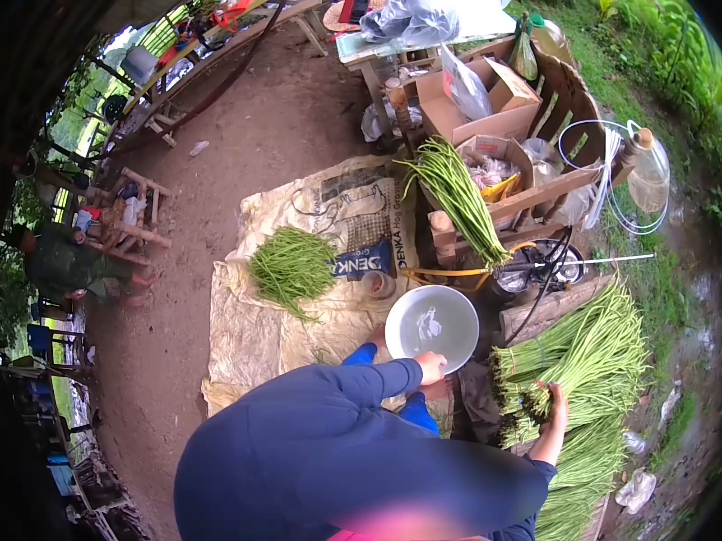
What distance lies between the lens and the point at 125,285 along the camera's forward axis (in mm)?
2018

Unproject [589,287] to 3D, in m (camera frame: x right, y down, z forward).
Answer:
(0.723, 0.057, 0.654)

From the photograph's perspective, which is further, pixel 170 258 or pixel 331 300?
pixel 170 258

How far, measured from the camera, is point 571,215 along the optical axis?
75.8cm

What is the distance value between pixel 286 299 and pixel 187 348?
1.026 meters

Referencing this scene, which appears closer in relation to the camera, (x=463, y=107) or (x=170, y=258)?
(x=463, y=107)

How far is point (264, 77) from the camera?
2065 millimetres

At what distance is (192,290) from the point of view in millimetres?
1755

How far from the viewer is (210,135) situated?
215.5 cm

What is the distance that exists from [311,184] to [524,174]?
3.926 ft

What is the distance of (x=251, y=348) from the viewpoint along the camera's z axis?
1525 mm

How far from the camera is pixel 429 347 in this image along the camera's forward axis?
112.3 centimetres

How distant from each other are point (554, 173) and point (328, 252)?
3.631 ft

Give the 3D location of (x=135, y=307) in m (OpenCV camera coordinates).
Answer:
(-2.112, 0.358, 1.941)

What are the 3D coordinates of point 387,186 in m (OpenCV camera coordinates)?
(0.140, -0.442, 1.414)

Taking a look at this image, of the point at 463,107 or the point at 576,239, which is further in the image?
the point at 576,239

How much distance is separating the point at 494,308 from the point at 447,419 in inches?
23.40

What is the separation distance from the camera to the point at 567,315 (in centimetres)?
68.4

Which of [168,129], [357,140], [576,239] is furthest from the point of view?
[168,129]

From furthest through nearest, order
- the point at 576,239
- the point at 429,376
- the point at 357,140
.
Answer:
1. the point at 357,140
2. the point at 576,239
3. the point at 429,376

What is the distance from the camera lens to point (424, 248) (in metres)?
1.355

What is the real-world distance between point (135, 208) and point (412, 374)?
7.827 feet

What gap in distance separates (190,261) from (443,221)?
1.865 meters
